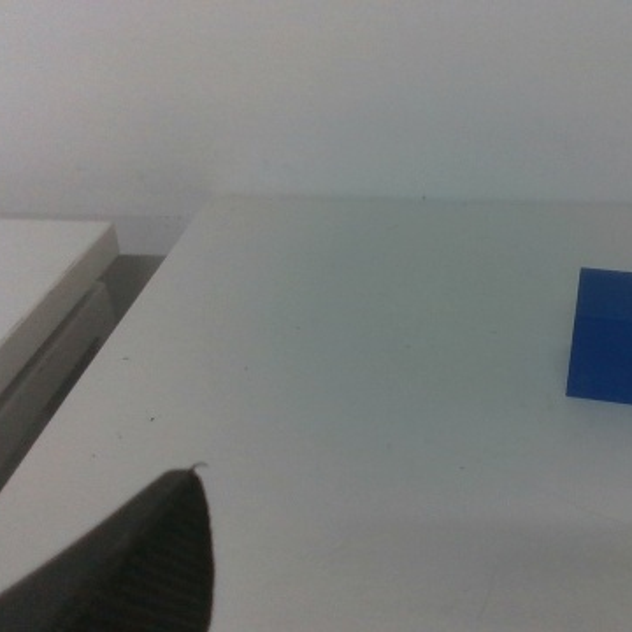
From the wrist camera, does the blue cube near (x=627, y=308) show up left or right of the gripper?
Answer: Right, judging by the image.
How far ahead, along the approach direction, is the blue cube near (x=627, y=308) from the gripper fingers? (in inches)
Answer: 10.4 in in the pointing direction.
